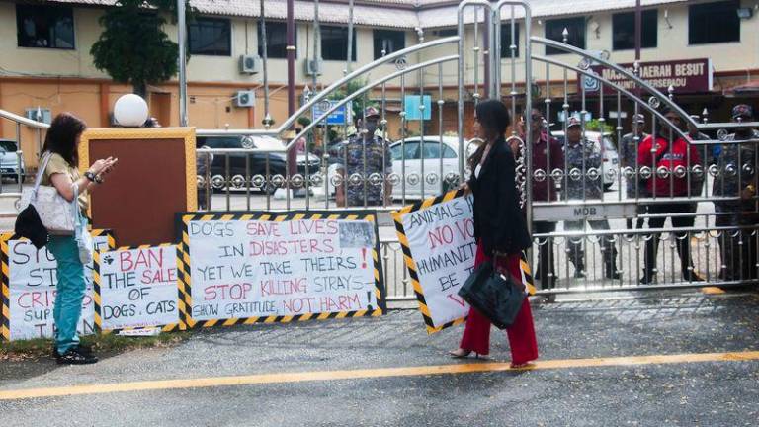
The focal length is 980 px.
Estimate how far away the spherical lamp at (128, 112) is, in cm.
774.2
